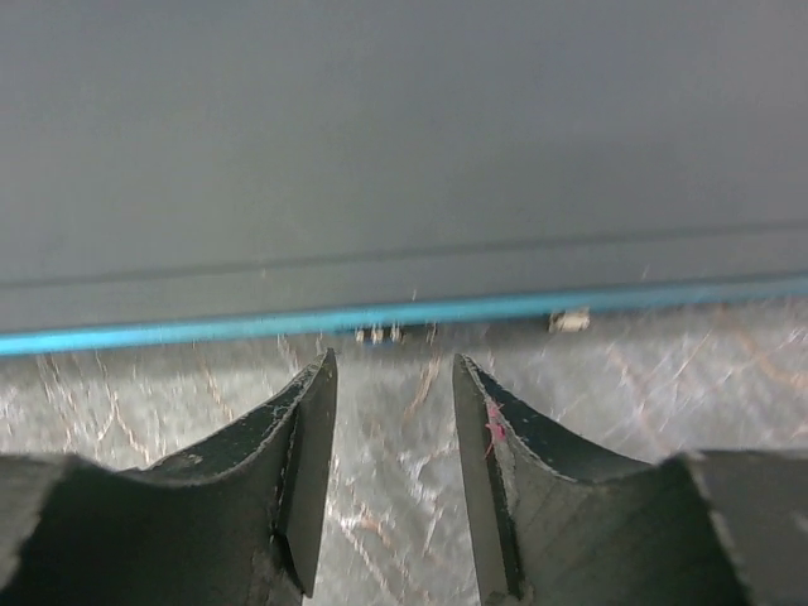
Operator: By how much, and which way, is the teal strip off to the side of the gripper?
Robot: Left: 20 millimetres.
